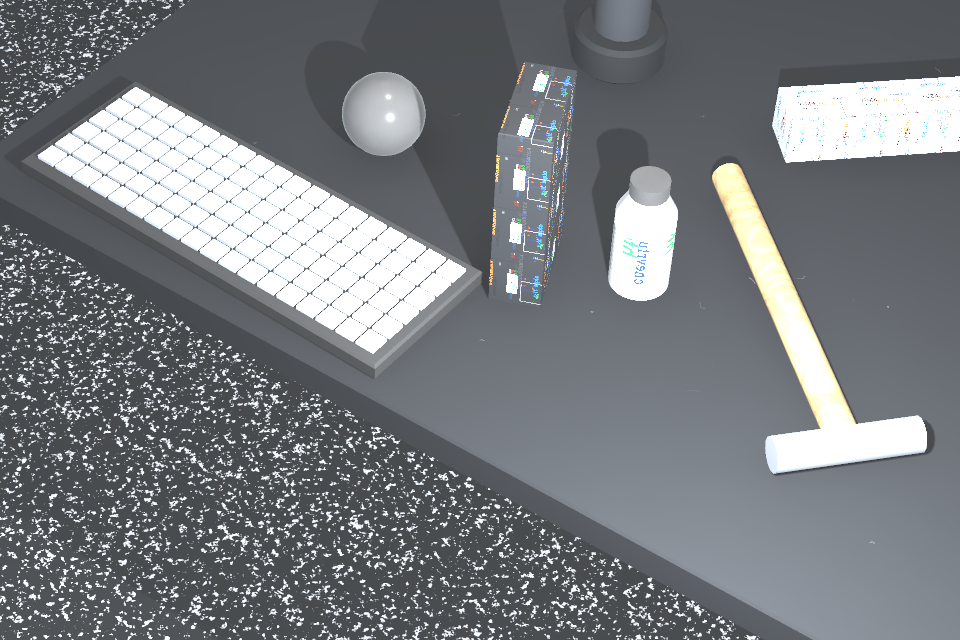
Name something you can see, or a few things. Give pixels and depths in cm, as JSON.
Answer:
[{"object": "keyboard", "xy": [255, 227], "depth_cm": 163.8}, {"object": "ball", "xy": [383, 113], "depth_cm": 168.0}]

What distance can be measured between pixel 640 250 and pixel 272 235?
281mm

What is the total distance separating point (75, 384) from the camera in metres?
2.58

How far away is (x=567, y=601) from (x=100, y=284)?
0.75 metres

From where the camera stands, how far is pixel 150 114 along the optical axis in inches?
68.15

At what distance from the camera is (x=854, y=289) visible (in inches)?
64.53

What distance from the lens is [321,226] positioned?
164.1cm

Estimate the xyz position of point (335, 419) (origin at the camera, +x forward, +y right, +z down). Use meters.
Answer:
(2.554, -0.172, 0.119)

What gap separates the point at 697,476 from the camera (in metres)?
1.50

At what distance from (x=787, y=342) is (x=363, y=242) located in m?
0.33

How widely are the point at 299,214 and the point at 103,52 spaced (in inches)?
57.69

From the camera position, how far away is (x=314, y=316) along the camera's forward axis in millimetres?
1576

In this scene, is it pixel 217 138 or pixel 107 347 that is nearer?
pixel 217 138

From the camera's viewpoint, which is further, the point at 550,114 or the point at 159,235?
the point at 159,235

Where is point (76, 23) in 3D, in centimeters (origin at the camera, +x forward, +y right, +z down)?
(307.4, -57.9, -42.5)

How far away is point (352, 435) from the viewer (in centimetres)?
253.7

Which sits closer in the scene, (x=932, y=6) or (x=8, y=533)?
(x=932, y=6)

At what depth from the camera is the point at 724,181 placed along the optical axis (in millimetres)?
1688
